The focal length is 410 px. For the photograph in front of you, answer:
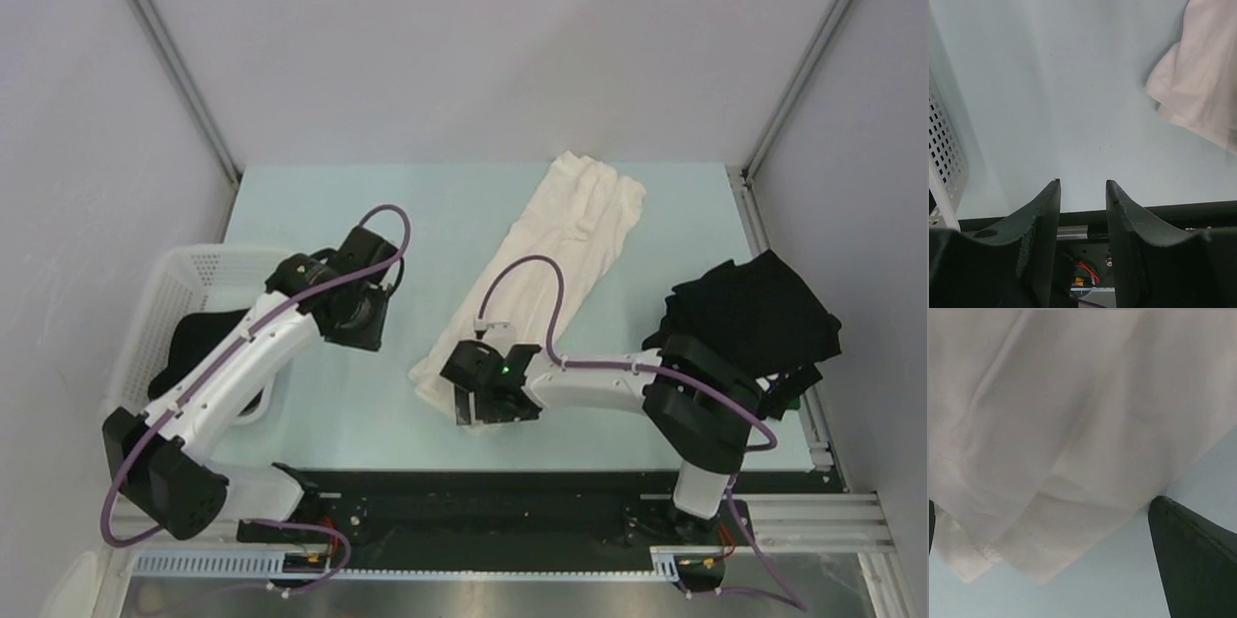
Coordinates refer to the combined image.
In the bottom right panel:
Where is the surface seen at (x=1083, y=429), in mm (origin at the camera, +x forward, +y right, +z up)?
(135, 0, 11)

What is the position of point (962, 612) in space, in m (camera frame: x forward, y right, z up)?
(0.183, -0.056, -0.069)

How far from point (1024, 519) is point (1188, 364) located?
7.6 centimetres

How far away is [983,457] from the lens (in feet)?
0.435

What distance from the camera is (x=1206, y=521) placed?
4.80 inches

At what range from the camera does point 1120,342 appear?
0.404ft

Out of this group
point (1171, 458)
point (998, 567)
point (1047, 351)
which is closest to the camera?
point (1047, 351)

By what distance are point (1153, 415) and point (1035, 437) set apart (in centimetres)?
3.9

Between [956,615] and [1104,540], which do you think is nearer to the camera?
[1104,540]

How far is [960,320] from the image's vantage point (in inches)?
4.76

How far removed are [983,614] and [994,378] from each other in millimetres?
115

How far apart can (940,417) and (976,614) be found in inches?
3.98

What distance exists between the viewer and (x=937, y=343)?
0.405ft

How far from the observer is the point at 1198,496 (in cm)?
15.3

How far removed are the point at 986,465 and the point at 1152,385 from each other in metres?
0.060

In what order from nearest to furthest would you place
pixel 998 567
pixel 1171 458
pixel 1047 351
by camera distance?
pixel 1047 351 → pixel 1171 458 → pixel 998 567

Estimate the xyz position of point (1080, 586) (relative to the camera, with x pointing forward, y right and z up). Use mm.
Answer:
(174, -1, -52)

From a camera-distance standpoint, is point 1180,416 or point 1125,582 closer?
point 1180,416

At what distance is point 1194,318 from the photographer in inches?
4.80

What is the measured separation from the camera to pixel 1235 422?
0.135m

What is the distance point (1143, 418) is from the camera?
0.442 feet

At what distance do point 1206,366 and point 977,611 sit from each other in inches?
5.56

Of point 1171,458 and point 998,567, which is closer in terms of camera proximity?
point 1171,458
